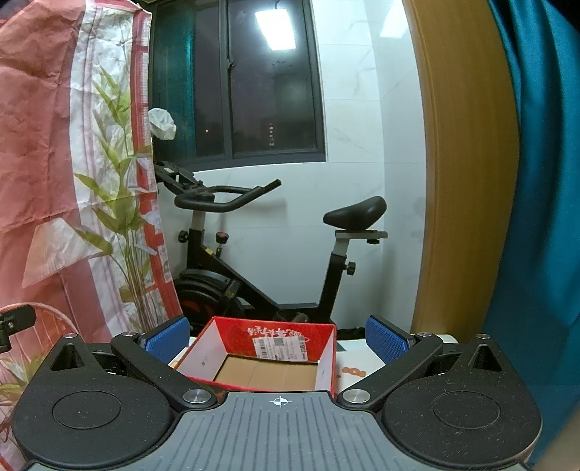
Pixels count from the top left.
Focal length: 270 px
Which is farther out, point (200,308) or point (306,338)? Format: JSON
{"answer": "point (200,308)"}
What depth would a depth sensor at the camera report for point (483,376) (cm)? Format: JSON
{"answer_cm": 5.7}
I'm trying to tell which is farther from the camera, point (320,164) or point (130,229). Format: JSON
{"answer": "point (320,164)"}
What's the distance from my viewpoint to point (266,66) (cm)? Format: JSON
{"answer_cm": 121.0}
I want to know how far point (64,278) is from the camera. Measure in cm. Format: JSON
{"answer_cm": 49.5}
